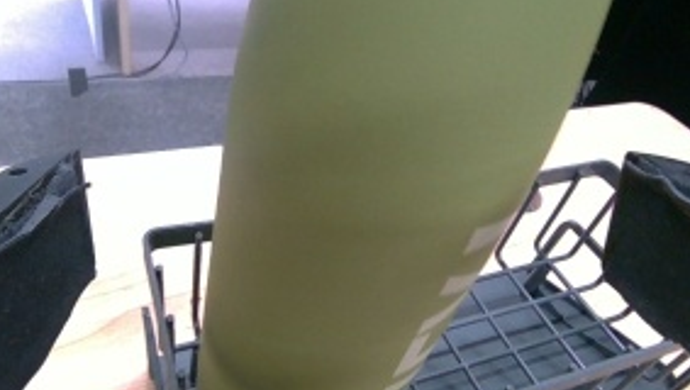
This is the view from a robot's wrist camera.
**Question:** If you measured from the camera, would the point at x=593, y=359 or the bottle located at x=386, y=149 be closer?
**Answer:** The bottle located at x=386, y=149 is closest.

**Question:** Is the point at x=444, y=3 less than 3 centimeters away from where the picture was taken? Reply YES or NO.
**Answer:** NO.

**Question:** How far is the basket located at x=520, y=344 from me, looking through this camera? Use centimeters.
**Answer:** 26.4 centimeters, roughly.

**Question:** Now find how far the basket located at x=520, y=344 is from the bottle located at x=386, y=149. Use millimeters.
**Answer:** I get 206 millimeters.

